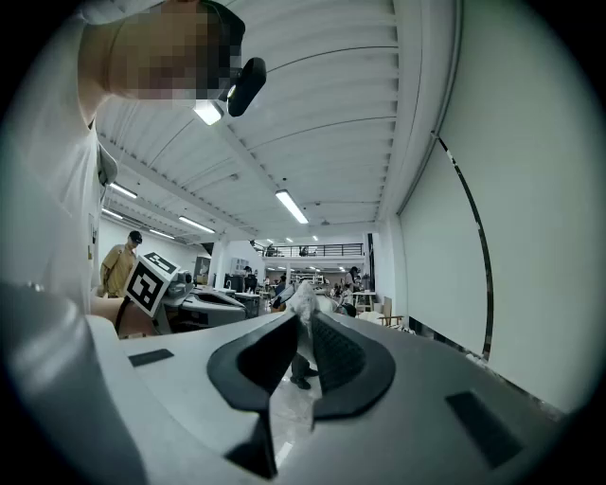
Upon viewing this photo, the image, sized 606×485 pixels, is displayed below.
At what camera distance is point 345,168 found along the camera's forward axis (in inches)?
79.64

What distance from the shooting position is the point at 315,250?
460.0 centimetres

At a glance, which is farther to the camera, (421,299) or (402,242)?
(402,242)

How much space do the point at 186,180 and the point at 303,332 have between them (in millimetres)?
3424

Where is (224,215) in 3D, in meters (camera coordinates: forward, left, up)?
(3.620, 2.228, 0.720)

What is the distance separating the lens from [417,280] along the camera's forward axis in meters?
1.735

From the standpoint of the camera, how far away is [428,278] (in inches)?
55.37

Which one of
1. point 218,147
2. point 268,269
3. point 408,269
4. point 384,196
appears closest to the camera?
point 218,147

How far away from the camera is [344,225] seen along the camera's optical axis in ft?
12.843

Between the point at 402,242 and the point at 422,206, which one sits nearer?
the point at 422,206

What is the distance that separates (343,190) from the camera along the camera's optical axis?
2.564m

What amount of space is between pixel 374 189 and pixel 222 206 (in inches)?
135.19

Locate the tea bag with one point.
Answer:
(303, 301)

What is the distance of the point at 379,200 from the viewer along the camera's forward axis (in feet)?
8.992

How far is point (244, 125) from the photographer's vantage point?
54.20 inches

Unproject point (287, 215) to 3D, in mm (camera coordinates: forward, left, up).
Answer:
(3611, 464, 668)

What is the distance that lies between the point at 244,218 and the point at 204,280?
274.5 cm

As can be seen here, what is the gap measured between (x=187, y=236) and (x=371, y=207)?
568.0cm
